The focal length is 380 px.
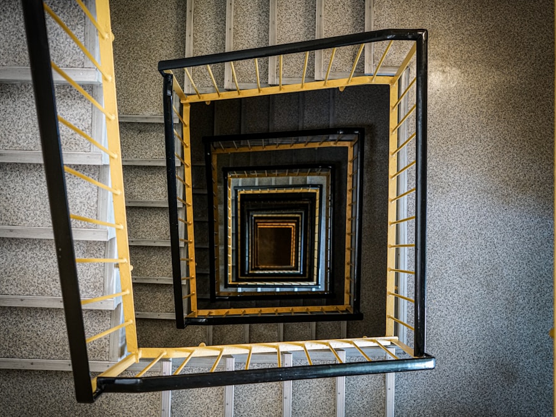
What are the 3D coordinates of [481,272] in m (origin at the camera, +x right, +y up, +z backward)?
(1.35, -0.42, -2.53)

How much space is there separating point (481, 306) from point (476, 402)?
626 millimetres

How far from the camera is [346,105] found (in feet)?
10.9

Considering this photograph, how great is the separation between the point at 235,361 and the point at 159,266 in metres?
1.09

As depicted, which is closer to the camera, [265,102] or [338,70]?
[338,70]

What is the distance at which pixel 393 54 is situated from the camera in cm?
254

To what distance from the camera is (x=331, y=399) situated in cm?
231

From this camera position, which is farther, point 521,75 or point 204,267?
point 204,267

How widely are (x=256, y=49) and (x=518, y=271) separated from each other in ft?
7.19

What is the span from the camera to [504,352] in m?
2.52

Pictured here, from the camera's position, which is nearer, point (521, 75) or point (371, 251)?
point (521, 75)

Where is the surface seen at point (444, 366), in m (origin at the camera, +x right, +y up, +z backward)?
(1.09, -1.03, -2.48)

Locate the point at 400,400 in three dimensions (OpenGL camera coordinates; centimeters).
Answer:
(79, -123, -244)

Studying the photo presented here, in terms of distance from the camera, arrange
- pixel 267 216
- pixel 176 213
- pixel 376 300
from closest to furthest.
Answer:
pixel 176 213
pixel 376 300
pixel 267 216

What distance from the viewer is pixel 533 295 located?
2.55 m

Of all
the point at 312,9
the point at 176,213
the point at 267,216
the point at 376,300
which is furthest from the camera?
the point at 267,216

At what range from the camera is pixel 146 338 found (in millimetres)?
3281

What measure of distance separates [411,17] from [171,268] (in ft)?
8.28

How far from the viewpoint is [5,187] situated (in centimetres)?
204

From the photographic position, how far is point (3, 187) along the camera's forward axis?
2038 mm

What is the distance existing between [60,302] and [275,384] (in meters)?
1.30

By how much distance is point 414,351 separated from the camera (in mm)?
1813

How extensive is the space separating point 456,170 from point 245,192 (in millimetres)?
2351
